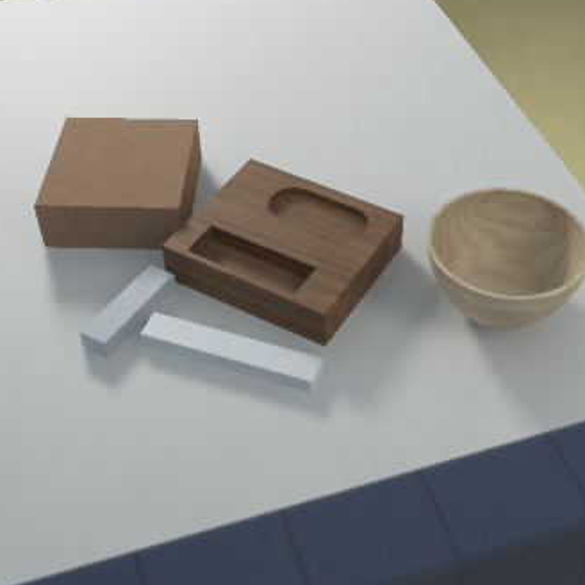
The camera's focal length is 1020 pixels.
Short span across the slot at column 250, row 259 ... 35 millimetres
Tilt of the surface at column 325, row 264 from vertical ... 90°
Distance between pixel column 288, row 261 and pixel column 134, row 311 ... 128 millimetres
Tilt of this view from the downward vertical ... 44°
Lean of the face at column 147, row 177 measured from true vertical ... 90°
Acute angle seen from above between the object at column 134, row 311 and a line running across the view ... 58°
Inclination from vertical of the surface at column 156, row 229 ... 0°
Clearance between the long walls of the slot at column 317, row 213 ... 43 millimetres
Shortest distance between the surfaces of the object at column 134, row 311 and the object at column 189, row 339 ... 10 millimetres
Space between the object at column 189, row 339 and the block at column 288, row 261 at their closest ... 23 millimetres
